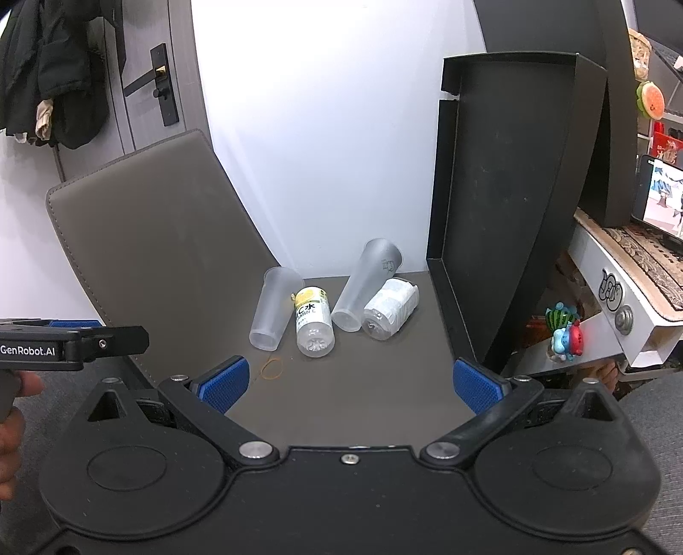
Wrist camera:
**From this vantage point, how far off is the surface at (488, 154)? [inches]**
~13.9 in

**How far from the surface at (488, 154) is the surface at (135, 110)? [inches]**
~29.8 in

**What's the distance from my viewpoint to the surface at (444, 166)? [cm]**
~50.4 cm

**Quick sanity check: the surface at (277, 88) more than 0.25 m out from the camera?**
yep

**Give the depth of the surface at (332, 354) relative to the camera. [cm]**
~50.5 cm

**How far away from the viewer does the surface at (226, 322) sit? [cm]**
~51.1 cm

